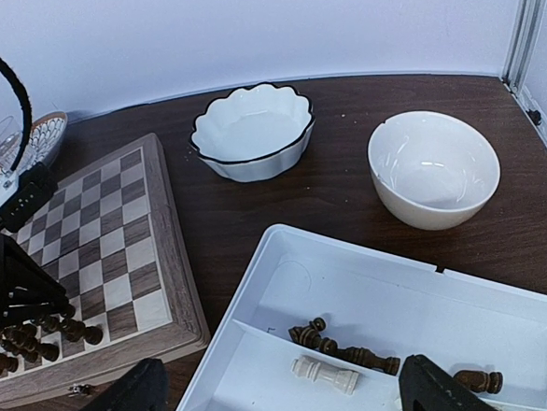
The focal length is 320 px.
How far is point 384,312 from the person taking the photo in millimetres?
229

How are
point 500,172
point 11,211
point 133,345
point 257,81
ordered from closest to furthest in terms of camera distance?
point 11,211 < point 133,345 < point 500,172 < point 257,81

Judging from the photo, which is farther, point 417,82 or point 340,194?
point 417,82

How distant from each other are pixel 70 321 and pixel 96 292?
50 millimetres

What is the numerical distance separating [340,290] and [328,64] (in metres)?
0.364

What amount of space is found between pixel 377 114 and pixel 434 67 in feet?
0.607

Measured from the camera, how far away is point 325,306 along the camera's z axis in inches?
9.53

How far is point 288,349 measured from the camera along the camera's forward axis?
22.4cm

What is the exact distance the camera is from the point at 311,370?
0.669ft

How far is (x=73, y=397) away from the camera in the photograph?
224 millimetres

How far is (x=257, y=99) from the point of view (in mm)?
384

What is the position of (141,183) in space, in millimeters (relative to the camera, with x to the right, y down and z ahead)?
(-150, -25, 339)

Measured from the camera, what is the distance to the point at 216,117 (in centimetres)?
37.8

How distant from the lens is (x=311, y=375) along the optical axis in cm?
20.2

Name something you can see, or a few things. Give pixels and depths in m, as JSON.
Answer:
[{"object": "white tray", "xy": [424, 296], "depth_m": 0.228}, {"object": "plain white bowl", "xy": [433, 170], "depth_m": 0.281}, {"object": "patterned dish", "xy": [41, 133], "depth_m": 0.518}, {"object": "scalloped white bowl", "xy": [252, 133], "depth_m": 0.377}]

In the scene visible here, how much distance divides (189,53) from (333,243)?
395mm

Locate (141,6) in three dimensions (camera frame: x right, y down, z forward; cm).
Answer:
(-20.2, -30.3, 38.8)

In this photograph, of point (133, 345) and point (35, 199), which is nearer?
point (35, 199)
